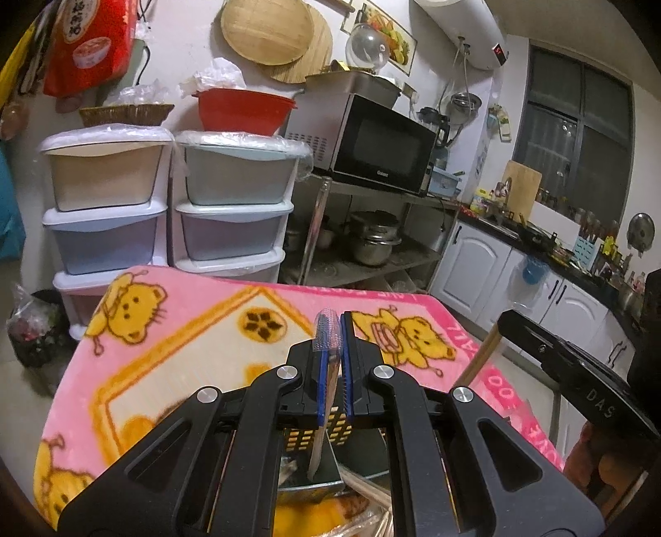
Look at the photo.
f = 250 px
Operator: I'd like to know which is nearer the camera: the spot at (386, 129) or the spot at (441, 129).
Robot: That would be the spot at (386, 129).
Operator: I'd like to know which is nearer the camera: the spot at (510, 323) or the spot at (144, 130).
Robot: That would be the spot at (510, 323).
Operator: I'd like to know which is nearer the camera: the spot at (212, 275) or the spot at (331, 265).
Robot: That would be the spot at (212, 275).
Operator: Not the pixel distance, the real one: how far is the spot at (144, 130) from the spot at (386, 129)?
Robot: About 68.6 centimetres apart.
